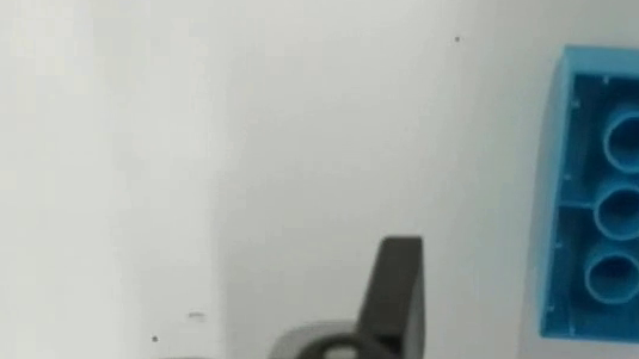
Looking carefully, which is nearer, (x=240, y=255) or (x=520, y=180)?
(x=520, y=180)

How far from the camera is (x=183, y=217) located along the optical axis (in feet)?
0.77

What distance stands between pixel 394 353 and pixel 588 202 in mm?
81

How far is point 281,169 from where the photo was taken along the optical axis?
224 millimetres

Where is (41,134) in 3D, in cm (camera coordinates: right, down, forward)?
(-6.7, -1.1, 23.5)

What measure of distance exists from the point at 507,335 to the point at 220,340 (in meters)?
0.08

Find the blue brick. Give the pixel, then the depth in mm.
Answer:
(620, 314), 198 mm

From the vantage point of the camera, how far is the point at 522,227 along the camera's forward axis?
0.21 m

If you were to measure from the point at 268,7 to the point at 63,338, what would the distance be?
0.359 feet

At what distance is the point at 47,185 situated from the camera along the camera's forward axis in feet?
0.79

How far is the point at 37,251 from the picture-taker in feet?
0.81

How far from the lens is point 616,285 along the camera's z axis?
19.3 cm

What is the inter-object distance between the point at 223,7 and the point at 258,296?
0.07 m

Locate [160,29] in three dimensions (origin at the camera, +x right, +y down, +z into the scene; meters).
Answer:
(-0.036, -0.035, 0.219)

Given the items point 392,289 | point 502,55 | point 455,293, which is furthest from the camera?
point 455,293

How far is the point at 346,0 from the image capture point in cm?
20.7

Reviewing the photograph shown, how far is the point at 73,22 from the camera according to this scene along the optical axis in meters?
0.22
